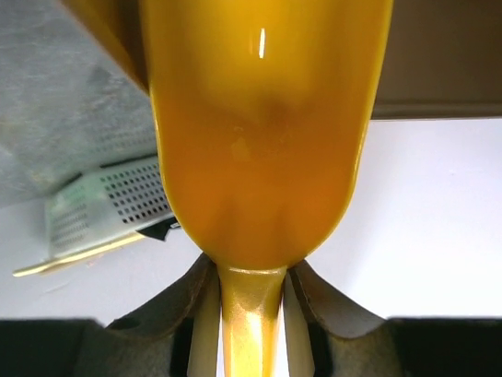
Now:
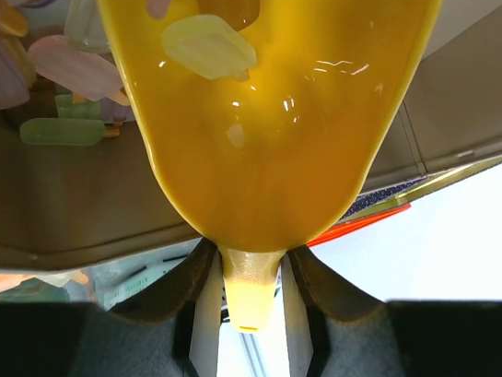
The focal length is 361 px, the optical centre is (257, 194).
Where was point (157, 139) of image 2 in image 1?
moved
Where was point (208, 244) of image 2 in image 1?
on the gripper
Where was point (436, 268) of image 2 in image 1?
[392, 159]
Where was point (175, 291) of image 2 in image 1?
on the gripper
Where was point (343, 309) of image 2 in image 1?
on the gripper
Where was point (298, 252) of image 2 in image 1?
on the gripper
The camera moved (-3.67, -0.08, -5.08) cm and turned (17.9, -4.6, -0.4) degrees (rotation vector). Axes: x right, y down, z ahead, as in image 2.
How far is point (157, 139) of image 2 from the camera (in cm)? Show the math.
In image 1: it moved, so can't triangulate
Depth by eye ≈ 10.0 cm
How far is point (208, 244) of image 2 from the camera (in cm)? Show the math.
In image 1: it moves with the camera, so can't triangulate
Depth by eye ≈ 13.0 cm
